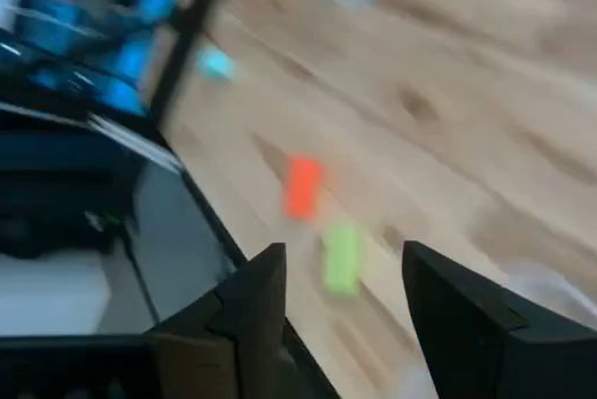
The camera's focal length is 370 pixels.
- Is the red-orange bar @ (x=303, y=186) situated to the left of the gripper?
- Yes.
- With the green bar @ (x=340, y=259) as the fixed target, is the red-orange bar @ (x=303, y=186) moved down or up in the image?
- Down.
- Does a forward move of 15cm take the gripper's fingertips past the green bar @ (x=340, y=259)?
- No.
- Does a forward translation of 17cm carry the gripper's fingertips past the point level with the red-orange bar @ (x=303, y=186)?
- No.
